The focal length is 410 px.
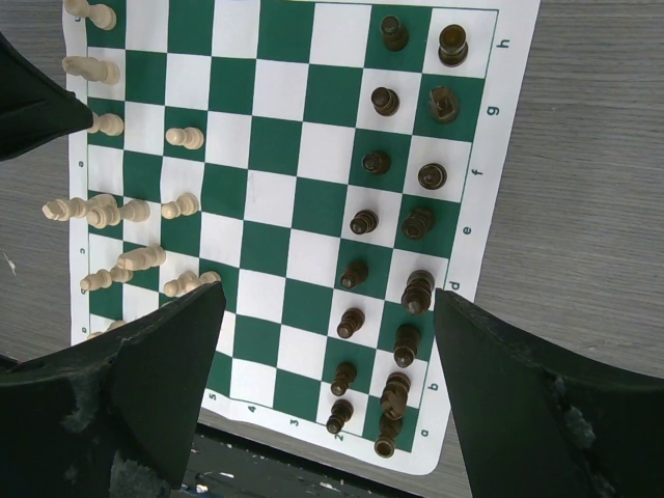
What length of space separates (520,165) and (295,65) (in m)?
0.16

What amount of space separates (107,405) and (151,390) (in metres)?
0.02

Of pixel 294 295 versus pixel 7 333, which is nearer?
pixel 294 295

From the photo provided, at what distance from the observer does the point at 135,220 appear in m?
0.32

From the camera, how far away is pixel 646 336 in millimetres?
239

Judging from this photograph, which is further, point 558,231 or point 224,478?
point 224,478

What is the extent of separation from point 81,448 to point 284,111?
0.24m

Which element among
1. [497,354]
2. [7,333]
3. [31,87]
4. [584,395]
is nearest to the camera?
[584,395]

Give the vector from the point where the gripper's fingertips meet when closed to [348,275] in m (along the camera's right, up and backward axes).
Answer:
(0.012, 0.001, -0.112)

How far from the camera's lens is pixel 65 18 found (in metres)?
0.31

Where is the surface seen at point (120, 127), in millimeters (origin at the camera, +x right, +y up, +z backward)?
(-165, 94, -312)

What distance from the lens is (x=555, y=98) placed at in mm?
230

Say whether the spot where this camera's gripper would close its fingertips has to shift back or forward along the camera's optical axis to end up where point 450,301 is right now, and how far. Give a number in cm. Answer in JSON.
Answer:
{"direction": "back", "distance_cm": 2.0}

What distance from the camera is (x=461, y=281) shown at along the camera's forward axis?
0.26 m

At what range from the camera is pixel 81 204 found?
30.2 centimetres

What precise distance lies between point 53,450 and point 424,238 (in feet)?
0.76

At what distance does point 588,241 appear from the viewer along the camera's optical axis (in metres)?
0.24

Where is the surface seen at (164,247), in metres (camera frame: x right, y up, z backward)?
(-0.136, 0.001, -0.325)

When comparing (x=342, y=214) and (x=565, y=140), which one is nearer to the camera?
(x=565, y=140)

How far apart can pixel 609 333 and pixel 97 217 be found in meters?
0.34

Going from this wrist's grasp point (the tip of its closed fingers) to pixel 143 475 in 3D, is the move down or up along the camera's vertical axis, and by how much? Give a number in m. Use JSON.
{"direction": "down", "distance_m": 0.033}

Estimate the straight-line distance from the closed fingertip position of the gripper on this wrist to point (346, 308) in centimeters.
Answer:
14.3

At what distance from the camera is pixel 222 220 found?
0.30 meters

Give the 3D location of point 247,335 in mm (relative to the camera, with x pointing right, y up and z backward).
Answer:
(-67, -68, -317)

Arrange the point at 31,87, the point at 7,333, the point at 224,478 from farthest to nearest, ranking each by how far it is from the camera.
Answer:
the point at 7,333 > the point at 224,478 > the point at 31,87

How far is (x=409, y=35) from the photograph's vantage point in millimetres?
245

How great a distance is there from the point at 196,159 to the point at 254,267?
91 millimetres
